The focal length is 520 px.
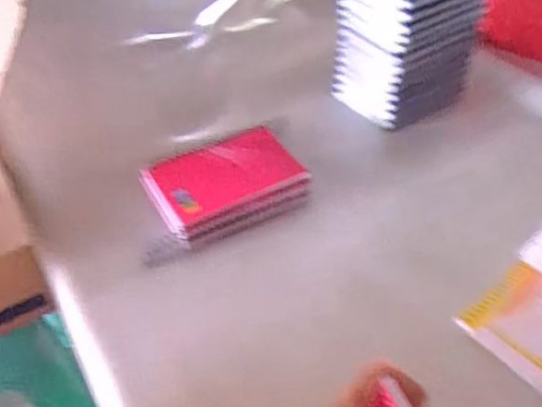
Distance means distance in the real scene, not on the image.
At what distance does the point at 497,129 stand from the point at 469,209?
0.417ft

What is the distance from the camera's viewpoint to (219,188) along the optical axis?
1.639ft

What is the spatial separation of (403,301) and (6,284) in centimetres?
43.2

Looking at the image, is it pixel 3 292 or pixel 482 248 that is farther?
pixel 3 292

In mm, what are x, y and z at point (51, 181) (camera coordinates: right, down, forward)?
(-204, -20, 486)

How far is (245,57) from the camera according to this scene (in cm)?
63.3

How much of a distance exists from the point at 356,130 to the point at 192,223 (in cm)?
23.2

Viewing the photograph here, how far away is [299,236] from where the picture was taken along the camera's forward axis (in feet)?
1.52

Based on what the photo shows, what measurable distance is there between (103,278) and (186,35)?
1.222ft

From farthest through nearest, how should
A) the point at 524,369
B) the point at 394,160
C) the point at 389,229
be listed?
the point at 394,160
the point at 389,229
the point at 524,369

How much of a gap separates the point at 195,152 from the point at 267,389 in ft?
0.72

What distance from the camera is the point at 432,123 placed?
568 millimetres

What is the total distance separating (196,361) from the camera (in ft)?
1.34

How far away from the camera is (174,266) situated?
437 mm

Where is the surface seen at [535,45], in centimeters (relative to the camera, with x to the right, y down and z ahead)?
(30.9, -18.4, 61.8)

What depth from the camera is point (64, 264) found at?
427 millimetres

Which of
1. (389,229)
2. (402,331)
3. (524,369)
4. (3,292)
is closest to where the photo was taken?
(524,369)

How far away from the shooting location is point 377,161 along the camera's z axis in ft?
1.74

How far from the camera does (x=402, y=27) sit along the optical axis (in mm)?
477

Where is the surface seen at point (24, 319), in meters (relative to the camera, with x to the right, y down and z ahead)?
(-0.304, 0.143, 0.643)

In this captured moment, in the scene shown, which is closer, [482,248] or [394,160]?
[482,248]

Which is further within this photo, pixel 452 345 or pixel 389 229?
pixel 389 229

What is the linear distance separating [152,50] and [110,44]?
64mm
